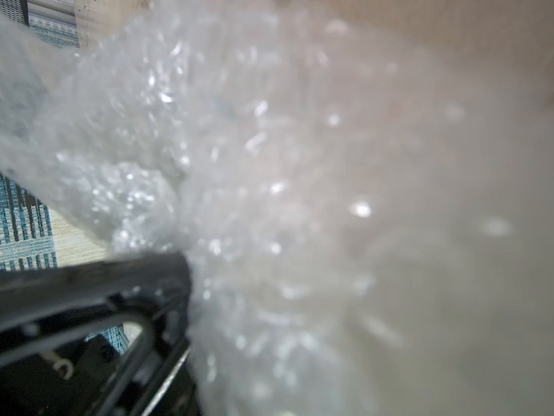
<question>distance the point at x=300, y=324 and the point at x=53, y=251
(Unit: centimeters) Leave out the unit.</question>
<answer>68.7</answer>
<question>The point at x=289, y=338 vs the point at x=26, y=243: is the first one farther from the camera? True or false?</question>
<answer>false</answer>
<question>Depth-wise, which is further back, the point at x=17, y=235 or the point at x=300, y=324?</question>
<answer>point at x=17, y=235</answer>
